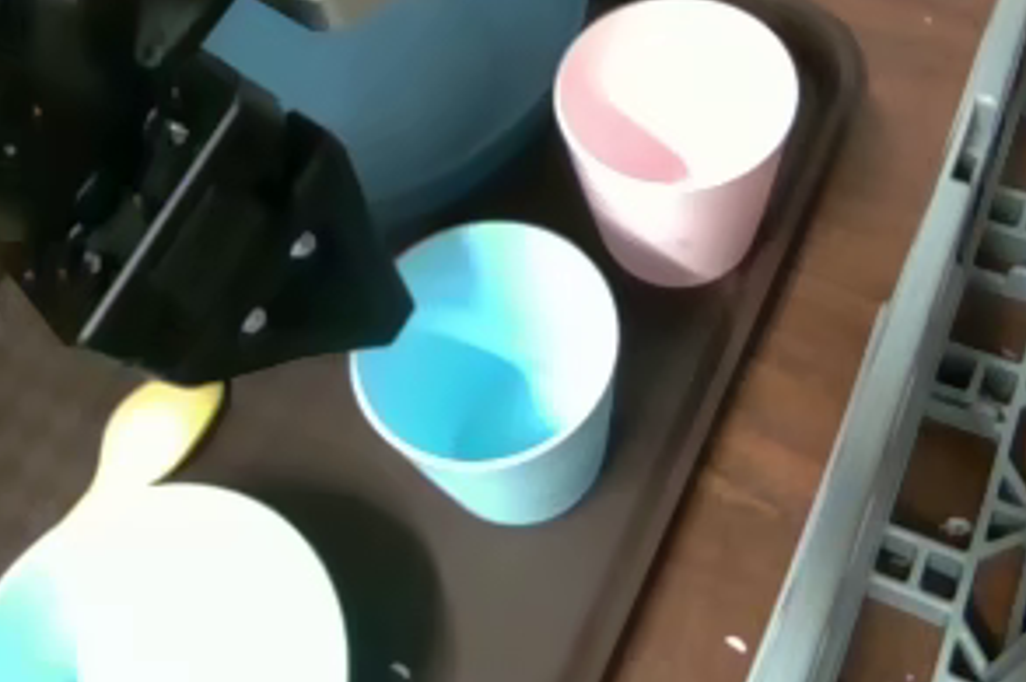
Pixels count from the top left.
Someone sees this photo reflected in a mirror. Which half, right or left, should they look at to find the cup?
left
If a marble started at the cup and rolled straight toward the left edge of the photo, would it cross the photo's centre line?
yes
